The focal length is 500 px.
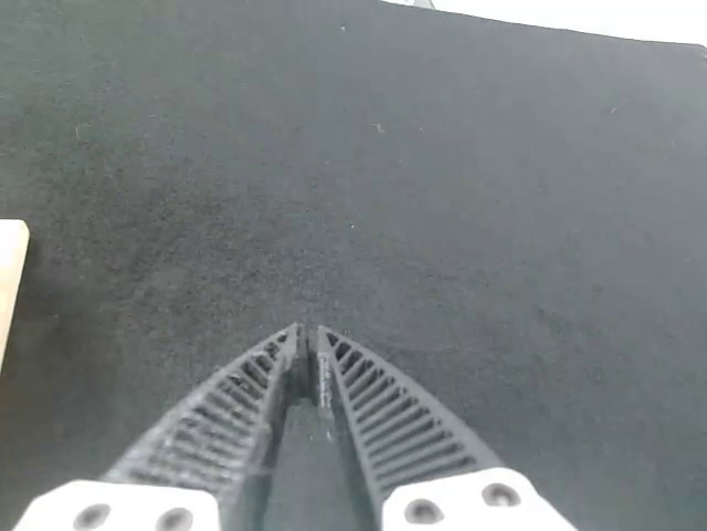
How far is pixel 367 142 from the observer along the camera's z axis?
28.5 cm

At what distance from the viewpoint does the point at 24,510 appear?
15.3cm

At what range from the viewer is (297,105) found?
0.965 ft

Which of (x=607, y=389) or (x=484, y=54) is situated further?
(x=484, y=54)

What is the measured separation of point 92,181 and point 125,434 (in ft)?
0.409

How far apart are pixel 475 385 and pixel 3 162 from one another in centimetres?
23.8

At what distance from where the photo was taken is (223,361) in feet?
0.634

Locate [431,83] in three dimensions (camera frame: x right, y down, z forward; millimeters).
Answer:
(44, -121, 331)

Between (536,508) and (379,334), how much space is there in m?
0.137

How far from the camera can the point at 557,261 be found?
0.255m

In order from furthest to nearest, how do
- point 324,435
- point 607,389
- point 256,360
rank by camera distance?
point 607,389
point 324,435
point 256,360

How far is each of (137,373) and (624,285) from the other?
0.745 feet

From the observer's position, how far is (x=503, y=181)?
284mm

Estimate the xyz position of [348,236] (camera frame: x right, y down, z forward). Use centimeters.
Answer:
(-0.8, -1.4, 24.1)

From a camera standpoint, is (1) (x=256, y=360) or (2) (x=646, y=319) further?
(2) (x=646, y=319)

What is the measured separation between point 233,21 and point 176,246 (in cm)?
19.5

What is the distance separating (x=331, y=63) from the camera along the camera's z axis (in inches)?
12.83

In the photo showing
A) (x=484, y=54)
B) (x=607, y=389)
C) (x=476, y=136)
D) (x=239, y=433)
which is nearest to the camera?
(x=239, y=433)

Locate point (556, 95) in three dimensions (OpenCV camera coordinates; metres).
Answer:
(0.132, -0.117, 0.346)

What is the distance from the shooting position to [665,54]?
1.346 ft

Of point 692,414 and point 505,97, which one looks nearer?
point 692,414

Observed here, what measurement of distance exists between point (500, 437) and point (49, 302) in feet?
0.604

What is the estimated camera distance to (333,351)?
0.122 m
